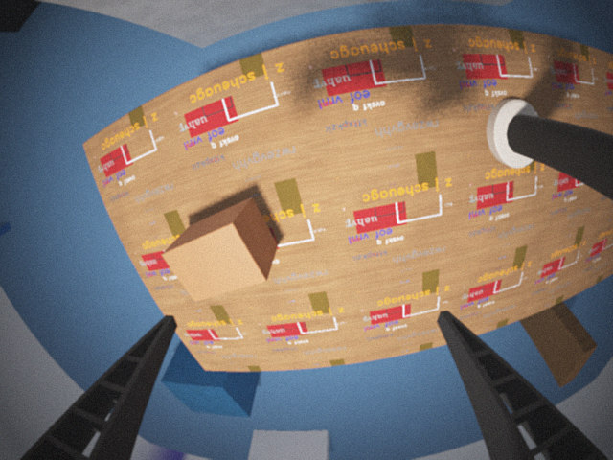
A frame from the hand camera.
The segment joining the box near 223,252 and the spot at pixel 331,300 has a length of 19.2 centimetres.
The segment joining the spot at pixel 263,296 and the spot at pixel 404,368 has a length of 154.6 centimetres.
The segment joining the spot at pixel 125,29 and the spot at pixel 245,379 has a length of 190.2 centimetres.
The segment joining the spot at pixel 371,51 and the spot at pixel 475,258 has a length of 31.9 centimetres.
The distance from the camera to the spot at pixel 245,379 is 132.1 centimetres.
The box near 223,252 sits 26.4 centimetres from the camera.
In camera coordinates, the spot at pixel 331,300 has a depth of 38.4 centimetres.
Ranking the spot at pixel 125,29 and the spot at pixel 475,258 by depth, the farther comes out as the spot at pixel 125,29.
